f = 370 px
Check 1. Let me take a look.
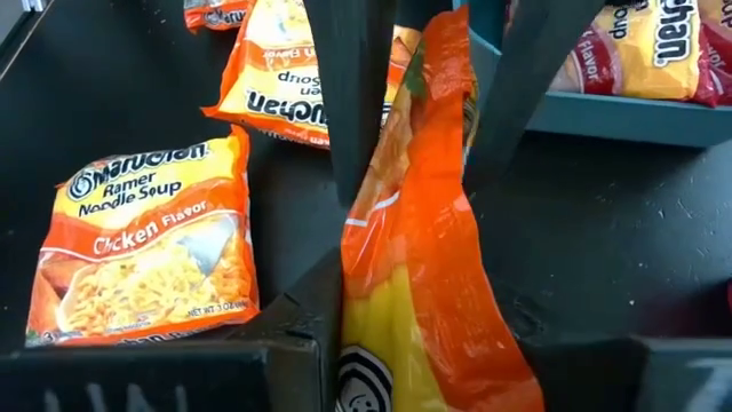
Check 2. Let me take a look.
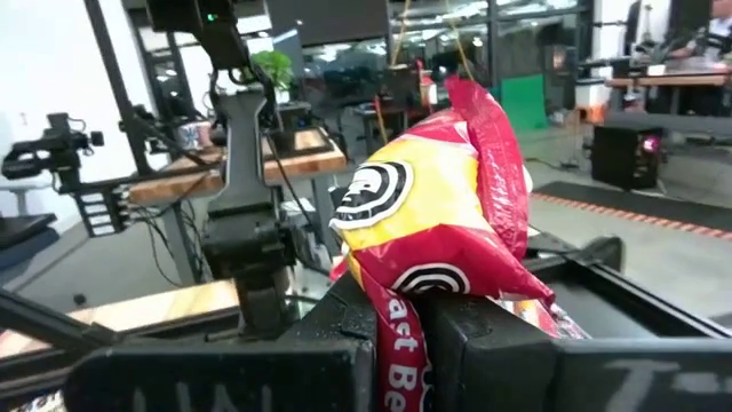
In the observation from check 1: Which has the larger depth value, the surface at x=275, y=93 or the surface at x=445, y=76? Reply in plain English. The surface at x=275, y=93 is more distant.
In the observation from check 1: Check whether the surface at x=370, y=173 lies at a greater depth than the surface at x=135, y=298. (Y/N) N.
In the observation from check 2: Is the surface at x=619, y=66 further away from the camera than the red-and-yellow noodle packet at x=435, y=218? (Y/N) Y.
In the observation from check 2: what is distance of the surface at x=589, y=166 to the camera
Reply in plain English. I'd say 350.6 centimeters.
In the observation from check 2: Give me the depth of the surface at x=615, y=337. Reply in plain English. The surface at x=615, y=337 sits about 34.1 centimeters away.
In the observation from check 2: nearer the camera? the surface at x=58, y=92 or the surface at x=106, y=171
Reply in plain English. The surface at x=106, y=171.
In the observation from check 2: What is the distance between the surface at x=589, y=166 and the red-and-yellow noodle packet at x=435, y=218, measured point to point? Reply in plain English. Approximately 404.1 centimeters.
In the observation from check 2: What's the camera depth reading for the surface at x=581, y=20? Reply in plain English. The surface at x=581, y=20 sits about 386.6 centimeters away.
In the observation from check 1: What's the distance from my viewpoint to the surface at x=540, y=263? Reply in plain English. Somewhere near 21.5 centimeters.
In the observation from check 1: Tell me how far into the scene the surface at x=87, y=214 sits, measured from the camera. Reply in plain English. About 20.9 centimeters from the camera.
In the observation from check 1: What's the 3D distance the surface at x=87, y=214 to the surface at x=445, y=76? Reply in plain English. Approximately 21.5 centimeters.
